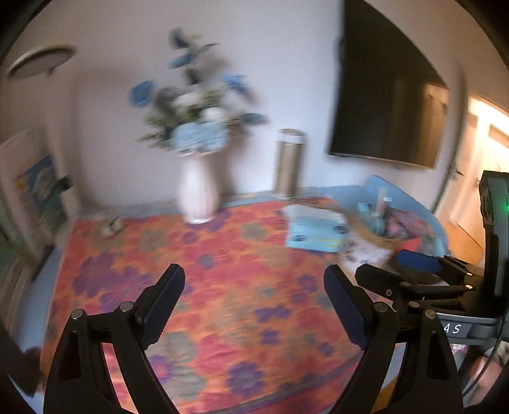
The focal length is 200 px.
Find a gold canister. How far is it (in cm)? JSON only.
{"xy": [288, 162], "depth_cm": 51.8}
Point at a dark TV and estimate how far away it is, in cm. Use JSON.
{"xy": [388, 111], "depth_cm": 45.9}
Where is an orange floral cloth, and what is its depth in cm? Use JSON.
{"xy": [223, 287], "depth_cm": 30.5}
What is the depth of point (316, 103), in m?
0.488
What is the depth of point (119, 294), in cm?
25.3
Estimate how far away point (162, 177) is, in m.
0.473
